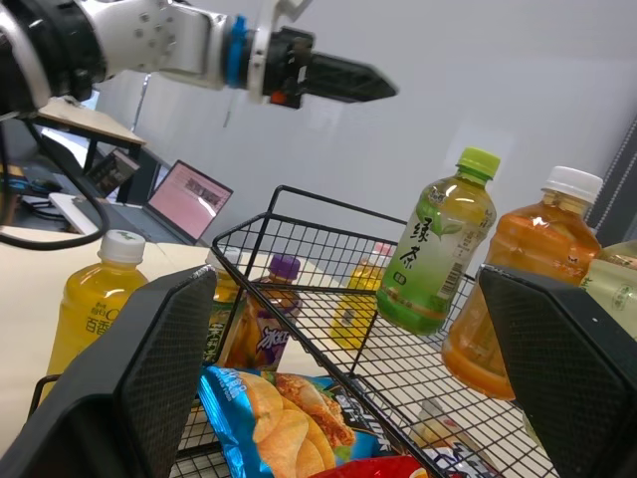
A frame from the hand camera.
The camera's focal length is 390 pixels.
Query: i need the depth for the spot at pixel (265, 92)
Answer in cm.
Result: Approx. 33 cm.
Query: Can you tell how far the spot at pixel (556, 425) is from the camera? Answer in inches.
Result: Approx. 3 in.
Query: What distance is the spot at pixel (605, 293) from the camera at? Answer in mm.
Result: Approx. 186 mm.
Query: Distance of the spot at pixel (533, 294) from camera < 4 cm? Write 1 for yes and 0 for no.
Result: 0
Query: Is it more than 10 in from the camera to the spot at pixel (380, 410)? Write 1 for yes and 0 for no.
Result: 0
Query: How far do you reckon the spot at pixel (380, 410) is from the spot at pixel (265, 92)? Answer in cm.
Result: Approx. 27 cm.
